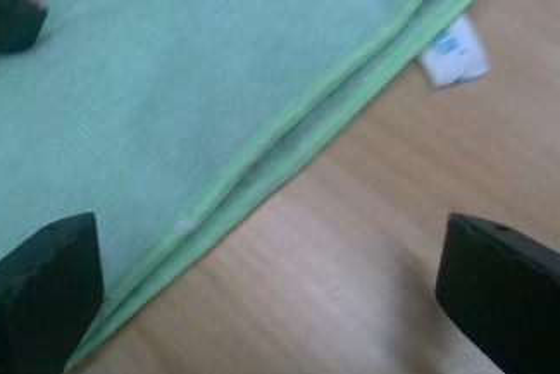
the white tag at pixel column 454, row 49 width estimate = 2.4 cm
